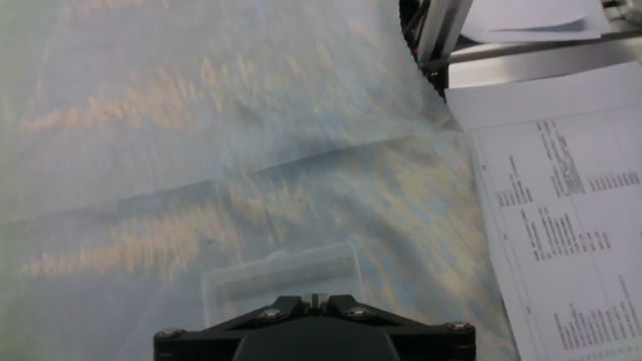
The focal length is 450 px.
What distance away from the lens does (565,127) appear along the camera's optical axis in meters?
0.428

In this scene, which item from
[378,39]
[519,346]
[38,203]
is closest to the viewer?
[519,346]

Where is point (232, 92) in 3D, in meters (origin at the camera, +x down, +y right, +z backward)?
(-0.082, -0.090, -0.442)

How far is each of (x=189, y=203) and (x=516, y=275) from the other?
11.35 inches

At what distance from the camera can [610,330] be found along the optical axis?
36.7cm

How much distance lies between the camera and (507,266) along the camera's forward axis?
1.261 ft

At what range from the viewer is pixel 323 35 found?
1.522ft

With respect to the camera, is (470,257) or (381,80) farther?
(381,80)

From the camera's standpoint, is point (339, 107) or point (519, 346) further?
point (339, 107)

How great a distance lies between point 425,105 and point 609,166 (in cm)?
17.4

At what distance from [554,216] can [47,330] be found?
17.19 inches

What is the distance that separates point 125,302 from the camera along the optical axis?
14.83 inches

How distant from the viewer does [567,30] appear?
1.522 feet

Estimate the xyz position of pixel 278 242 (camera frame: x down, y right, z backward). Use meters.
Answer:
(0.057, -0.040, -0.392)

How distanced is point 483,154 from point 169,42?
328 millimetres

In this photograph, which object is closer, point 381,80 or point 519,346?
point 519,346

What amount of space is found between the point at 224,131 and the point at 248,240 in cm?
10.7

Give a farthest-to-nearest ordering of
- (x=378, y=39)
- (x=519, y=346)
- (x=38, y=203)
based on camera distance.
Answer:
(x=378, y=39)
(x=38, y=203)
(x=519, y=346)

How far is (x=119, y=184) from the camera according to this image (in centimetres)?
41.1

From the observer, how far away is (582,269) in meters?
0.384

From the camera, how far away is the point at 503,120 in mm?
429

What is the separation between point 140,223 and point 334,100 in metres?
0.209

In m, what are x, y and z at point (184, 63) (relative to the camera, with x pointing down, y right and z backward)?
(-0.113, -0.140, -0.454)
